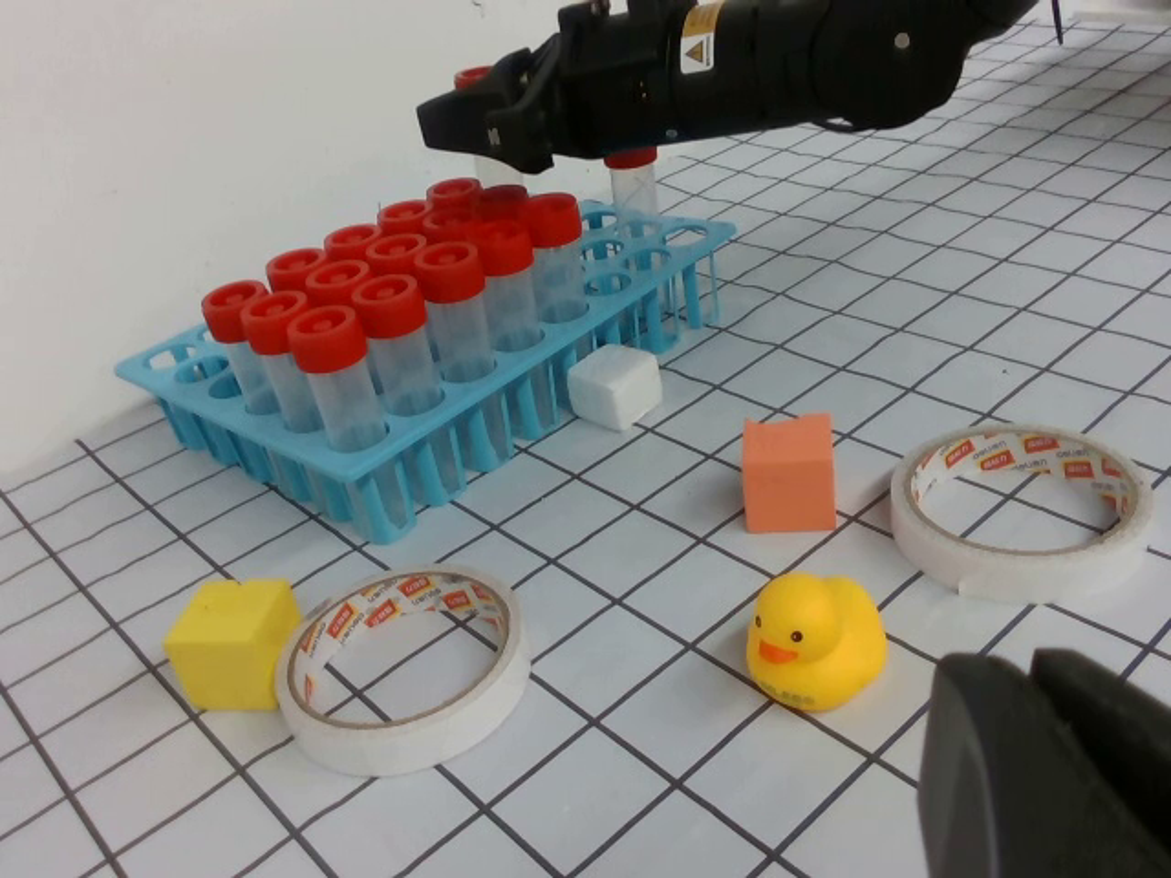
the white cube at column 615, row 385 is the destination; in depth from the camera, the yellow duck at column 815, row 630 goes farther
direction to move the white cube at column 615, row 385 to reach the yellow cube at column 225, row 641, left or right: left
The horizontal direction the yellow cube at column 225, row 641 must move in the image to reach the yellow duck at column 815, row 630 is right.
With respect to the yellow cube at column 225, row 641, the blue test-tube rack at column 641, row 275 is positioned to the right in the frame.
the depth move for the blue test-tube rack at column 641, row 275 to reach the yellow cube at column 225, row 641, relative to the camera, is closer
